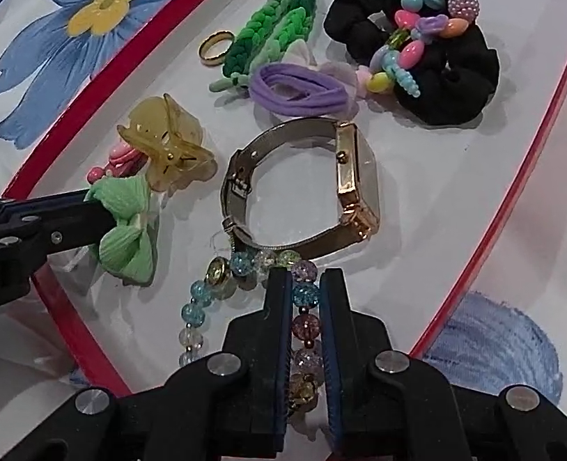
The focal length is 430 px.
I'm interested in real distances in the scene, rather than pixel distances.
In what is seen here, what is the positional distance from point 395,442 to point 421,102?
12.3 centimetres

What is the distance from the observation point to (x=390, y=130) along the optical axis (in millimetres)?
162

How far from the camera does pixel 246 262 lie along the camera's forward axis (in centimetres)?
15.4

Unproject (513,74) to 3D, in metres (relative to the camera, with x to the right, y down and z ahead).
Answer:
(0.095, -0.062, 0.150)

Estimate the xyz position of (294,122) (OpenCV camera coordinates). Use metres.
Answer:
(0.004, -0.043, 0.168)

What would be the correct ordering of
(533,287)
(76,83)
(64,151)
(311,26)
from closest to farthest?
(533,287) → (311,26) → (64,151) → (76,83)

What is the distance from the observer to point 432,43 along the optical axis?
14.5cm

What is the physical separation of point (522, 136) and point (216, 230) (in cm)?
12.5

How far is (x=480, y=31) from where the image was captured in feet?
0.49

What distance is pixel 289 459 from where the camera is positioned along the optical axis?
4.82 inches

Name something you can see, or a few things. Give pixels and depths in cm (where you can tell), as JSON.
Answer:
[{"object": "beaded bracelet", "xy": [215, 284]}, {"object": "gold watch", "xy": [347, 179], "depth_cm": 13.4}]

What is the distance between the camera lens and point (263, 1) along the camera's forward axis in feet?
0.74

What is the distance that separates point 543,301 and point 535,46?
11.2 cm

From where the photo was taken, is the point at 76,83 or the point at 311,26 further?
the point at 76,83

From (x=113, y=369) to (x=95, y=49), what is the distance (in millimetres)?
234

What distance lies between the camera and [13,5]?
38.0 cm

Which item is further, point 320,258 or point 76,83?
point 76,83

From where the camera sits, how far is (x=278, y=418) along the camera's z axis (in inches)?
2.86
